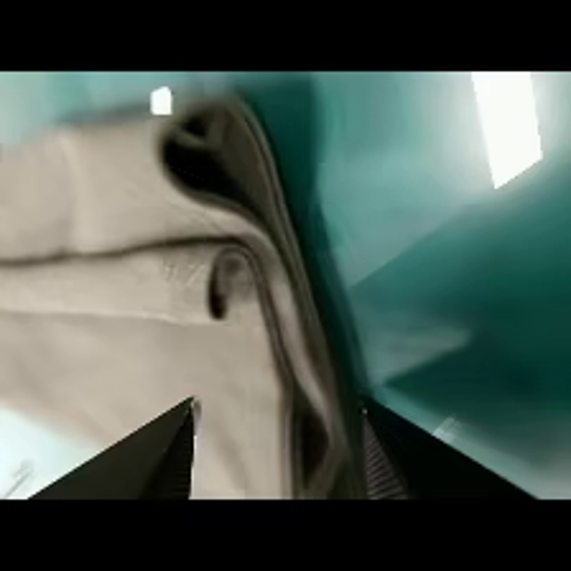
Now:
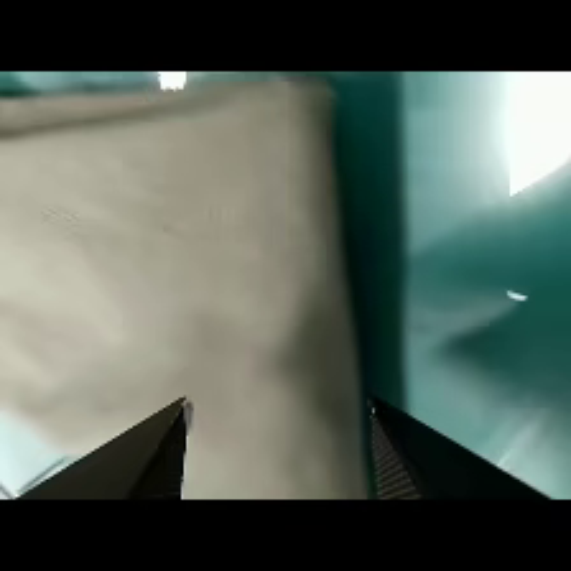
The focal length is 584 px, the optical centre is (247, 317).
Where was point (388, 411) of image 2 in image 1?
on the gripper
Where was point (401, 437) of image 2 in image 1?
on the gripper
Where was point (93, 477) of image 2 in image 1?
on the gripper
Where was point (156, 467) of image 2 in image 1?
on the gripper
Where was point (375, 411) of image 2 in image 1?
on the gripper
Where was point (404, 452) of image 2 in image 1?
on the gripper
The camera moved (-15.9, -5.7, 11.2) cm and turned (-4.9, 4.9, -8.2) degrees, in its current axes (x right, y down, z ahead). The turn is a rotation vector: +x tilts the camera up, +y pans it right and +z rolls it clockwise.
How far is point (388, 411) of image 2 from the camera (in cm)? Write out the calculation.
In image 1: it moves with the camera, so can't triangulate
Depth by eye ~ 17.8 cm
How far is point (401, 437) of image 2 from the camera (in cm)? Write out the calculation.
In image 1: it moves with the camera, so can't triangulate
Depth by eye ~ 16.0 cm
